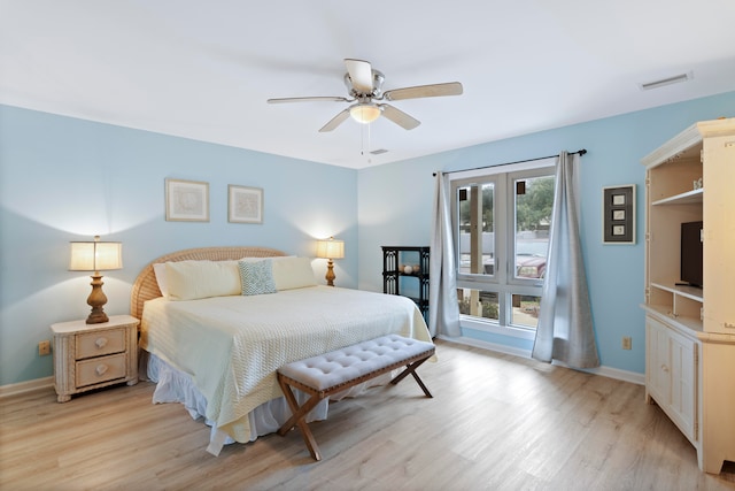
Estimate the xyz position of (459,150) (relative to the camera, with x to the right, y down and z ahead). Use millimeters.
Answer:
(1128, -1163, 4355)

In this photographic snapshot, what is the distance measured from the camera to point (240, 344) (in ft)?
7.09

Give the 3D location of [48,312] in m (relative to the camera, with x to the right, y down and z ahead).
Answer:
(-2.76, 0.58, 3.09)

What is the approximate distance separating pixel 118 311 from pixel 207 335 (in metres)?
1.65

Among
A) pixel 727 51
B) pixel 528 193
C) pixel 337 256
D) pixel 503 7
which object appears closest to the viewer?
pixel 503 7

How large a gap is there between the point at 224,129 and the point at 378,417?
3.03m

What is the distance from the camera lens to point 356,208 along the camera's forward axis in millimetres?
5578

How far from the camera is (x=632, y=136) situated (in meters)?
3.14

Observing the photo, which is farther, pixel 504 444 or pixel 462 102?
pixel 462 102

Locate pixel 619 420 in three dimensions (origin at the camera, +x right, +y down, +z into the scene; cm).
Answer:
(177, 122, 250)

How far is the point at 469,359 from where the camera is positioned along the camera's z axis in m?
3.80

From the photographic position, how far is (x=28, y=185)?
300 cm

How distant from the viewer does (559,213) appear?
3471mm

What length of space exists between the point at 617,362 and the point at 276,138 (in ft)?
13.2

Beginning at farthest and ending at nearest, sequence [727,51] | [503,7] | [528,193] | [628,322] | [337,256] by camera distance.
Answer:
[337,256], [528,193], [628,322], [727,51], [503,7]

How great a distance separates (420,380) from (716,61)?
3017mm

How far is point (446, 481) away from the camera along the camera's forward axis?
1.88 meters

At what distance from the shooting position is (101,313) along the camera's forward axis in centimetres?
310

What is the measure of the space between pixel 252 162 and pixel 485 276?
3155 mm

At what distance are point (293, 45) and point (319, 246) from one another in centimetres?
312

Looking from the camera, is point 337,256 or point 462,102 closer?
point 462,102

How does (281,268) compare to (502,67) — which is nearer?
(502,67)

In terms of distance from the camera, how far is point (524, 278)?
12.9 feet
